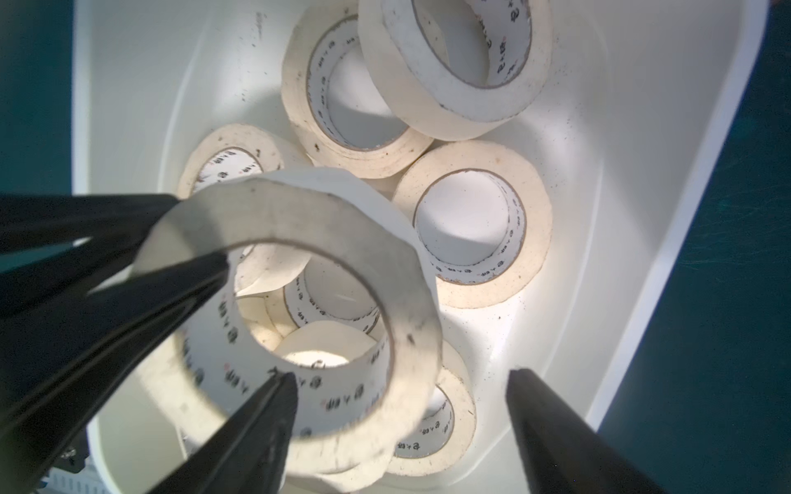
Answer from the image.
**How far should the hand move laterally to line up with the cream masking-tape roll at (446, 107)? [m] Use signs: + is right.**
+0.028

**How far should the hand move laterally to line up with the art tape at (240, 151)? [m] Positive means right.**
-0.111

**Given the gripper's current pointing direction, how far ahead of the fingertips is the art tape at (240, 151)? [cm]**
13.9

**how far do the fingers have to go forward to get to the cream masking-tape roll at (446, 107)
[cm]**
10.5

